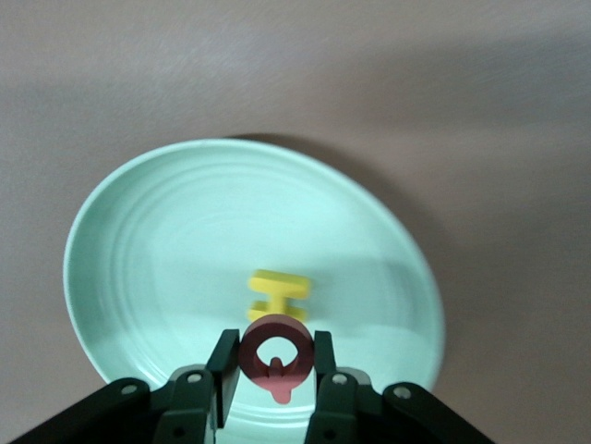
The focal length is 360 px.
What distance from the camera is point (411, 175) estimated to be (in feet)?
0.55

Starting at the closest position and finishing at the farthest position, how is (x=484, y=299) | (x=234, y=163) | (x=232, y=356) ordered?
(x=232, y=356)
(x=234, y=163)
(x=484, y=299)

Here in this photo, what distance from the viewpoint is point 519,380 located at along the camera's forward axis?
201 mm

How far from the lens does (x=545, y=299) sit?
18.1 cm

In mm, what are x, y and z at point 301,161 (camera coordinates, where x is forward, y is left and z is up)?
(148, -1, 27)

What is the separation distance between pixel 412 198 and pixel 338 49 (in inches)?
2.98

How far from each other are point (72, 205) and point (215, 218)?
0.09 meters

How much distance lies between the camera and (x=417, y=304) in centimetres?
17.0

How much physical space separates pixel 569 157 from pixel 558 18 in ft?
0.18

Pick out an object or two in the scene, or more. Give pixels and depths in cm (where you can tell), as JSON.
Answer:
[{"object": "pale green round plate", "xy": [139, 231], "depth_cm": 19.5}, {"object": "red ring-shaped toy letter", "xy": [275, 354]}]

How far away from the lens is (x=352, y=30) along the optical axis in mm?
151

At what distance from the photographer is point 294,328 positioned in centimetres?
14.7

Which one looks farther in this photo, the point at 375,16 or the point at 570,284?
the point at 570,284

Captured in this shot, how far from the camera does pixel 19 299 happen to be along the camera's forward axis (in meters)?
0.24

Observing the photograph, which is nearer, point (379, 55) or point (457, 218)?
point (379, 55)

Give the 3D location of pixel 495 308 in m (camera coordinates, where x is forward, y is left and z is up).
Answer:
(0.187, -0.104, -0.043)

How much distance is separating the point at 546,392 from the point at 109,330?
10.12 inches

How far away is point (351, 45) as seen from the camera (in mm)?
153
